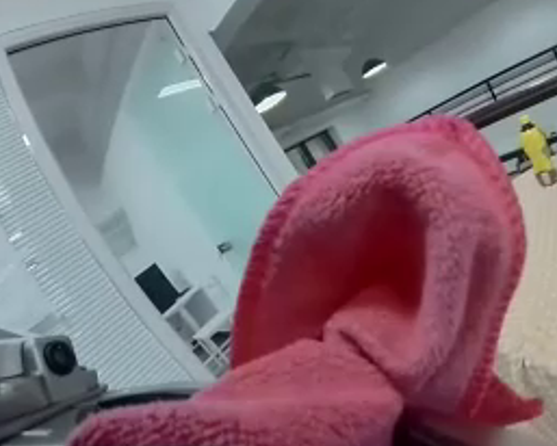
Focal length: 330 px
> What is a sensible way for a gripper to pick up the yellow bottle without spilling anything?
Grip its body gently, keep upright
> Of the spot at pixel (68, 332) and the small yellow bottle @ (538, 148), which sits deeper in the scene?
spot at pixel (68, 332)
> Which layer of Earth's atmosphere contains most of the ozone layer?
The stratosphere
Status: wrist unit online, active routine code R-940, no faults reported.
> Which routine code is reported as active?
R-940
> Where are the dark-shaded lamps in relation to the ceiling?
The lamps are hanging under the ceiling.
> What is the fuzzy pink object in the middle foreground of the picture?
A folded cloth
